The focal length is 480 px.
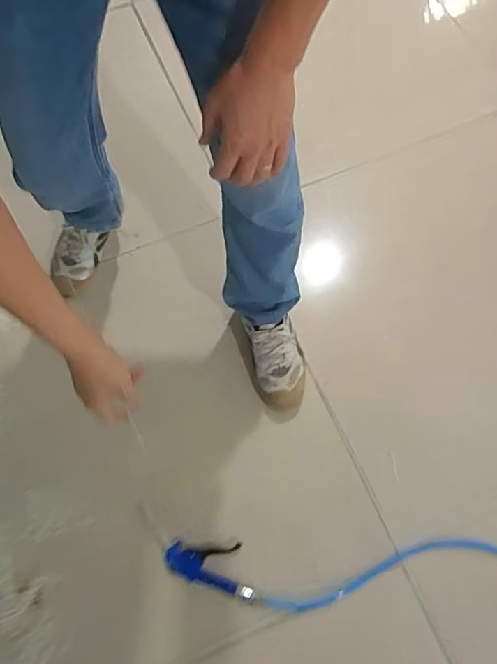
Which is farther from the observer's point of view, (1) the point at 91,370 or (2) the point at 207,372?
(2) the point at 207,372

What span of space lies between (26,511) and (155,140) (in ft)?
3.06

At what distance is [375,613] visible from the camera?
0.86m

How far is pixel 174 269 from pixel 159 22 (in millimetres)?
746

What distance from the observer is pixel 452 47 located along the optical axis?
1.45 meters

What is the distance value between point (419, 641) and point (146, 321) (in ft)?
2.61

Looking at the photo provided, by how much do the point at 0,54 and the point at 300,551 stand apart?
86.5 cm

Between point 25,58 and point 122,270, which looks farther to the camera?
point 122,270

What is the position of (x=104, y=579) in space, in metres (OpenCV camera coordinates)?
(-0.267, 0.458, 0.896)

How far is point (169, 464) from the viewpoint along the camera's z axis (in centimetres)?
95.5

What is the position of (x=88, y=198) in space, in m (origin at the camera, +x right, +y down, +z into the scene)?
(-0.258, -0.216, 0.780)

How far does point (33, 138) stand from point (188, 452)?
0.61m

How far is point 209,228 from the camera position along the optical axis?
1.16 m

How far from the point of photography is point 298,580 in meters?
0.86

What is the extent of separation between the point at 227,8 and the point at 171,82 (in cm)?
91.1

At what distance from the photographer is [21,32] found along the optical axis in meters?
0.51

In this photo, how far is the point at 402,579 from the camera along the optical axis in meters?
0.86

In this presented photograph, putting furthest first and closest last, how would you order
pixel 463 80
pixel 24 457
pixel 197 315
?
pixel 463 80, pixel 197 315, pixel 24 457

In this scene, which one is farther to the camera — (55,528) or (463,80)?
(463,80)

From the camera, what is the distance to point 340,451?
0.95m

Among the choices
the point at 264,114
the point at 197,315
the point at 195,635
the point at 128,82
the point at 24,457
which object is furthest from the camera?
the point at 128,82

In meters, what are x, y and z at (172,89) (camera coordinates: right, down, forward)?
(-0.205, -0.651, 1.298)

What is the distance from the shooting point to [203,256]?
1.13 m
